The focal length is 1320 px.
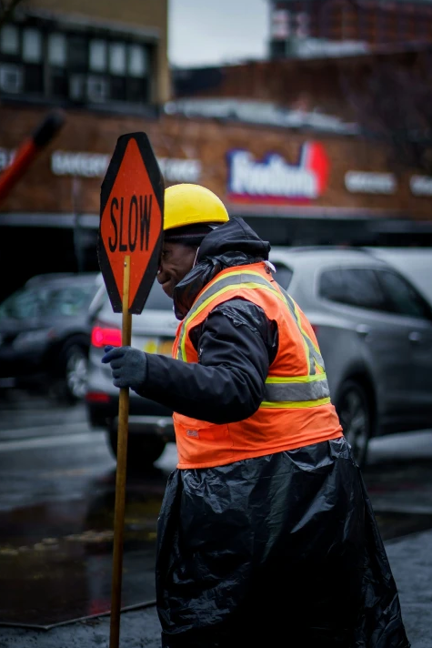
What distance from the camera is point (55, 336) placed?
59.3 ft

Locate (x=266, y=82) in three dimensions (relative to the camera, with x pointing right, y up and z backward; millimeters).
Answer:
(2006, 9685, -52990)

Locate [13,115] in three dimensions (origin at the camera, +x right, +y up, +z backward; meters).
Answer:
(-3.67, 3.78, -23.95)

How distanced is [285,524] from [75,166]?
72.5 ft

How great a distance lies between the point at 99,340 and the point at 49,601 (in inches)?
185

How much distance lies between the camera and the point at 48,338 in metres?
18.0

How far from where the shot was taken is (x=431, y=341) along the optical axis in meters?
11.3

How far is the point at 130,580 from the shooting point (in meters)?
6.74

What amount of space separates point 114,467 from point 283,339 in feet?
25.2

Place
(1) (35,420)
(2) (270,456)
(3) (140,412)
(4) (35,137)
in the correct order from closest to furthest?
(2) (270,456), (3) (140,412), (4) (35,137), (1) (35,420)

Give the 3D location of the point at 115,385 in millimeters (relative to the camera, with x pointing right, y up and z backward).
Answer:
(-261, -160, -3458)

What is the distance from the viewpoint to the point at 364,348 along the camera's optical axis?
1027 cm

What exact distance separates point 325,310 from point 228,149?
19468mm

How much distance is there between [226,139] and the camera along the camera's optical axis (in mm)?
29176

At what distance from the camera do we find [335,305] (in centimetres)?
1022

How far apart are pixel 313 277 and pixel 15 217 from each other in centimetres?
1471

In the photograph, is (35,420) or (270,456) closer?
(270,456)

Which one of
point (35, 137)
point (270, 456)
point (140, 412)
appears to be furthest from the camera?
point (35, 137)

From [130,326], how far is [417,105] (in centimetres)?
3330

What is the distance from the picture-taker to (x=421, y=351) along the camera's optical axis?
36.5 feet

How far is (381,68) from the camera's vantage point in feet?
146

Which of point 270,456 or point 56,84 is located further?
point 56,84

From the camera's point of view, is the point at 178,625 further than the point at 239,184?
No
